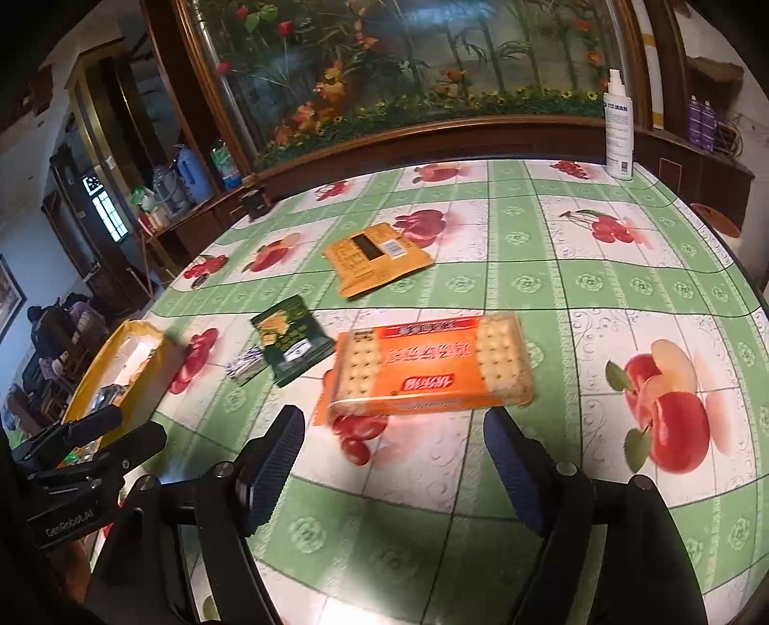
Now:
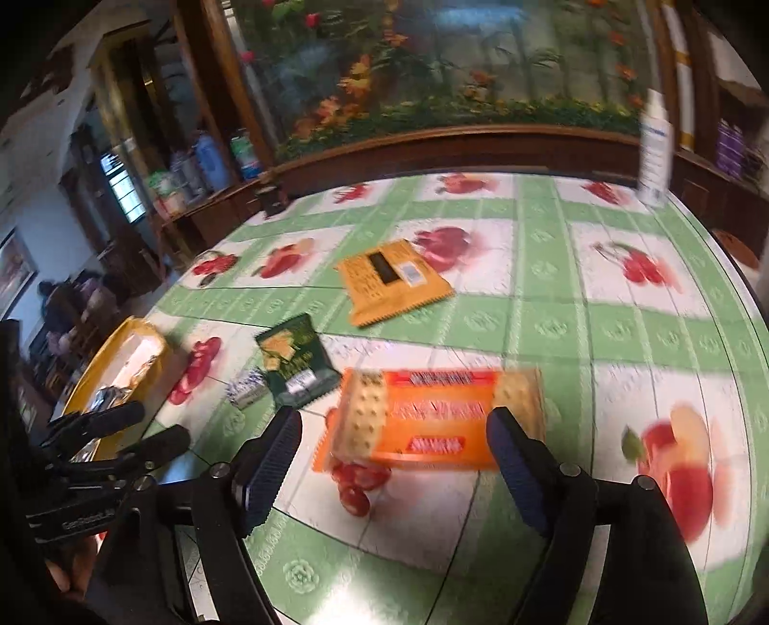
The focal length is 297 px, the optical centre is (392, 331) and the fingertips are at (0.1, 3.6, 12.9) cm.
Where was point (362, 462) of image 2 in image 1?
[359, 411]
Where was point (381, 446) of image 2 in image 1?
[376, 391]
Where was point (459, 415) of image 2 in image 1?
[446, 354]
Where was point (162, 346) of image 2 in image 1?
[160, 341]
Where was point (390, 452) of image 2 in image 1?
[385, 395]
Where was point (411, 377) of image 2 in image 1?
[400, 329]
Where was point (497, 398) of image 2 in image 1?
[480, 339]
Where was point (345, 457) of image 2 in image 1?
[343, 407]
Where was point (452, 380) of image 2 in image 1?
[437, 327]
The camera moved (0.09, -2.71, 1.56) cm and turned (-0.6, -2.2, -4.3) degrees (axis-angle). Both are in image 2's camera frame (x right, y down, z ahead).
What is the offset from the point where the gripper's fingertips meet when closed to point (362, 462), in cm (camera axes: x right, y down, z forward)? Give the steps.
In image 1: (359, 411)
Lens distortion: too large to triangulate
Depth ≈ 14.2 cm
Right of the camera ≈ -1.6 cm
Down from the camera ≈ 6.8 cm
From the fingertips = (right, down, depth) - fingertips = (-1.6, 6.8, 14.2) - (0.1, 3.6, 12.9) = (-1.7, 3.2, 1.3) cm
Would the fingertips close on that exact spot? no
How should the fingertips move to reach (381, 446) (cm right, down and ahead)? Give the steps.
In image 1: (376, 391)
Lens distortion: too large to triangulate
Depth ≈ 13.6 cm
Right of the camera ≈ -0.5 cm
Down from the camera ≈ 5.6 cm
From the fingertips = (right, down, depth) - fingertips = (-0.5, 5.6, 13.6) - (0.1, 3.6, 12.9) = (-0.6, 2.0, 0.7) cm
Would the fingertips close on that exact spot? no
